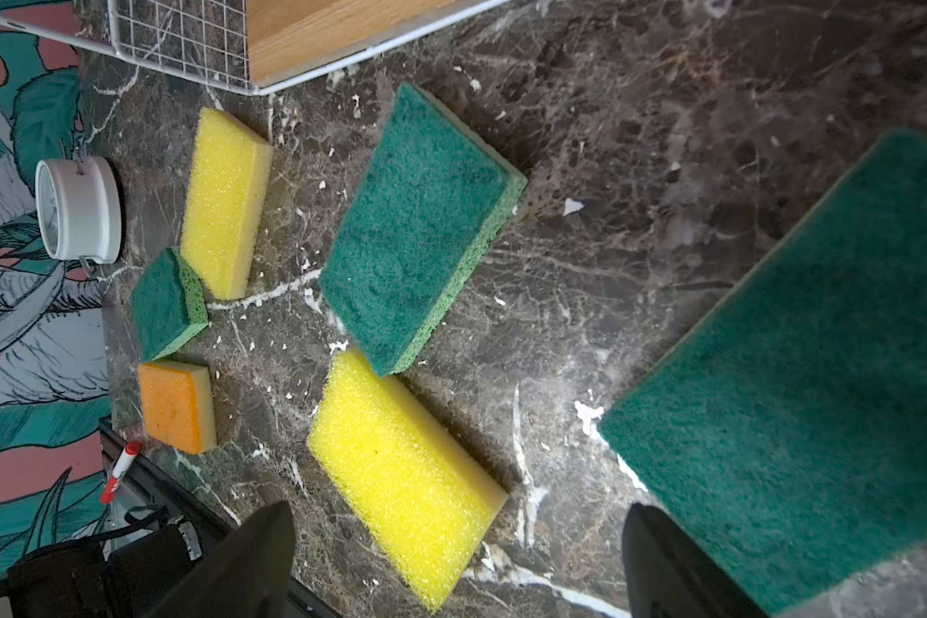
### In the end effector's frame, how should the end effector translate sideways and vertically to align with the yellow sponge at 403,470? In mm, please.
left by 23 and down by 85

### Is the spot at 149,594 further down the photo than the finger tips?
yes

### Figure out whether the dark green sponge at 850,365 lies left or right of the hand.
right

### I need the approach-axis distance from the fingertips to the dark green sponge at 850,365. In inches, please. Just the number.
1.1

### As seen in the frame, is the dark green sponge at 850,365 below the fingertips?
no

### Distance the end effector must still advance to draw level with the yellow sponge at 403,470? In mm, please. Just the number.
90

